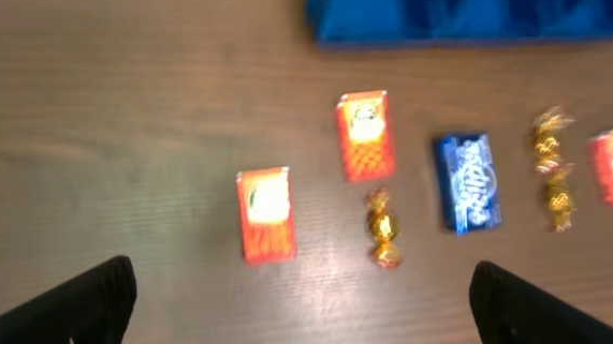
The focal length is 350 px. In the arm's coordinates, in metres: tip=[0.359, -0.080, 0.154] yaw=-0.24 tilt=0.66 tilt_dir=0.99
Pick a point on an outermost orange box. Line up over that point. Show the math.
Outermost orange box: pixel (267, 213)
Spot straight below the gripper: (253, 233)
Offset right in the picture ~ 0.010 m
Offset up in the picture ~ 0.014 m
Picture right, in the arm's axes = (cos(yaw), sin(yaw)) = (cos(-0.24), sin(-0.24)) = (0.971, -0.238)
Picture up, in the arm's axes = (-sin(yaw), cos(yaw)) = (0.238, 0.971)
Move = offset right * picture right + offset up * picture up = 0.010 * (0.971, -0.238) + 0.014 * (0.238, 0.971) = (0.013, 0.011) m
Goal = tip + move = (0.359, -0.080) + (0.013, 0.011) = (0.372, -0.069) m
Distance to move = sqrt(0.013**2 + 0.011**2) = 0.017 m
Lined up already (within 0.02 m)? 0.017 < 0.02, so yes
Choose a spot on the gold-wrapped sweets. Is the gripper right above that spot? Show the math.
Gold-wrapped sweets: pixel (386, 229)
Spot straight below the gripper: (253, 233)
Offset right in the picture ~ 0.101 m
Offset up in the picture ~ 0.003 m
Picture right, in the arm's axes = (cos(yaw), sin(yaw)) = (cos(-0.24), sin(-0.24)) = (0.971, -0.238)
Picture up, in the arm's axes = (-sin(yaw), cos(yaw)) = (0.238, 0.971)
Move = offset right * picture right + offset up * picture up = 0.101 * (0.971, -0.238) + 0.003 * (0.238, 0.971) = (0.099, -0.021) m
Goal = tip + move = (0.359, -0.080) + (0.099, -0.021) = (0.458, -0.101) m
Distance to move = sqrt(0.099**2 + (-0.021)**2) = 0.101 m
Lined up (within 0.02 m)? 0.101 >= 0.02, so no
